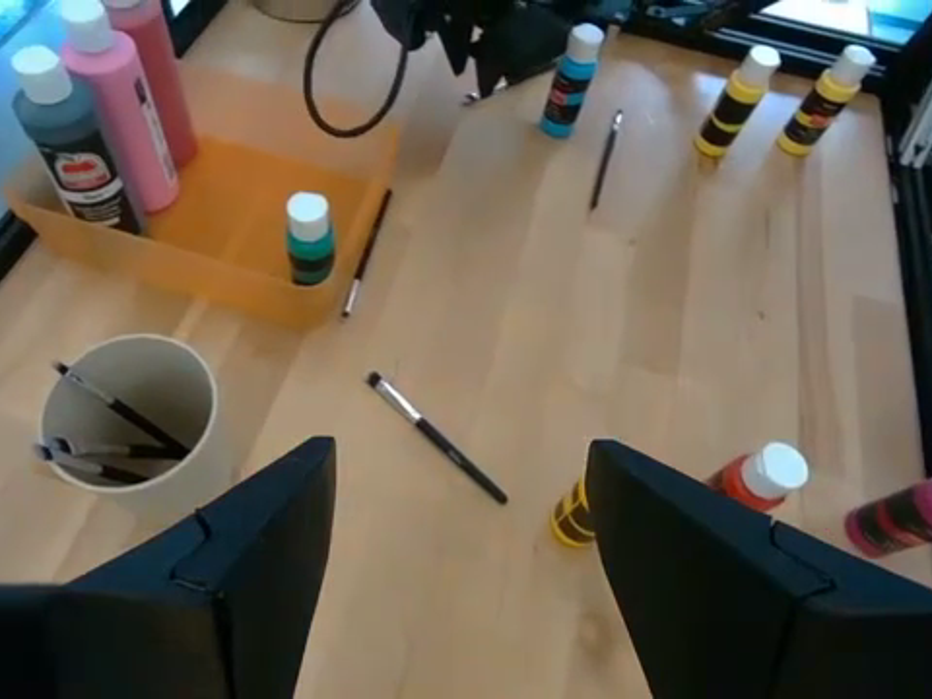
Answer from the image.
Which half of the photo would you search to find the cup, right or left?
Left.
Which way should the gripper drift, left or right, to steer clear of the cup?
Right.
